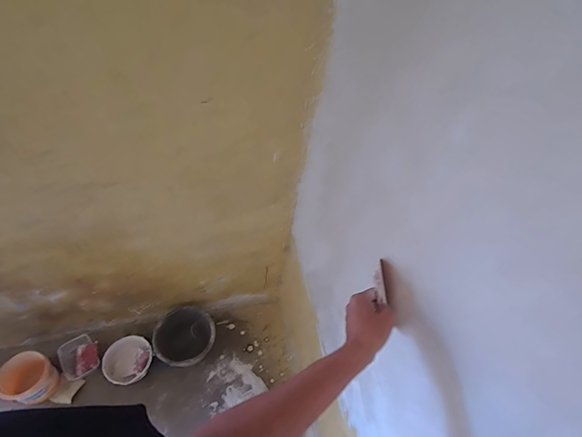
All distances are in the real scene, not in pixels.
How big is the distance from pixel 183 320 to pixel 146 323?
20.7 cm

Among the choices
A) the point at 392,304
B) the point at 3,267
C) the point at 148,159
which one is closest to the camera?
the point at 392,304

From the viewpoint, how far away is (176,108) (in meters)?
0.752

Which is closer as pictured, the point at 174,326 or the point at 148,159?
the point at 148,159

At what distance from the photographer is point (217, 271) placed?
1.358 metres

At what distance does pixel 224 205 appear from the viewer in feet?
3.433

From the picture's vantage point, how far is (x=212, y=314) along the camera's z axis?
5.137ft

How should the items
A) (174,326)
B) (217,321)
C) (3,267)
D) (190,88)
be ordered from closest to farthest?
(190,88) → (3,267) → (174,326) → (217,321)

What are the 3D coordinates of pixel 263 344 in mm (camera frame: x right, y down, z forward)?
(-131, 589, 1571)

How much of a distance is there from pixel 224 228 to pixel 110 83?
59.2 cm

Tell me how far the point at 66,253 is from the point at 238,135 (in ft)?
2.242

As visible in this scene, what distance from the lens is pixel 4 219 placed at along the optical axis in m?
0.888

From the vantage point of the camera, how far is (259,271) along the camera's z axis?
4.644 feet

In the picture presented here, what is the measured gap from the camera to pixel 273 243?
1282 millimetres

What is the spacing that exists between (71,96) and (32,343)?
1251 millimetres

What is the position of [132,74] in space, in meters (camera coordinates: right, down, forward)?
(-0.301, -0.273, 0.635)

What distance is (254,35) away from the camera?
759mm

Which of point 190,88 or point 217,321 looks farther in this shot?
point 217,321

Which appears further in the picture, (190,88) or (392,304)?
(190,88)

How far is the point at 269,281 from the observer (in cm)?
147.2

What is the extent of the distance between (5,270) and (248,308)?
937mm

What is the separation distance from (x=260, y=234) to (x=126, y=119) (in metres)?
0.614

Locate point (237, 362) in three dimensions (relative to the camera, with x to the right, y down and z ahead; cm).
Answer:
(-24.0, 64.5, 150.3)
